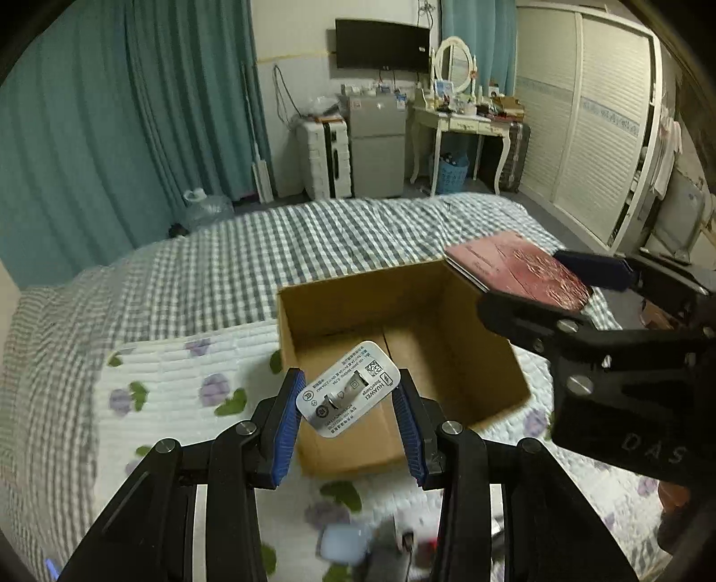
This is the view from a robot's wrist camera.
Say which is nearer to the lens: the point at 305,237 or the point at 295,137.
the point at 305,237
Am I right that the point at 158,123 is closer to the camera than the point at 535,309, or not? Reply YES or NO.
NO
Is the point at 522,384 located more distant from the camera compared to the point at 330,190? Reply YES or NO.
NO
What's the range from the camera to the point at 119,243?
about 1068 millimetres
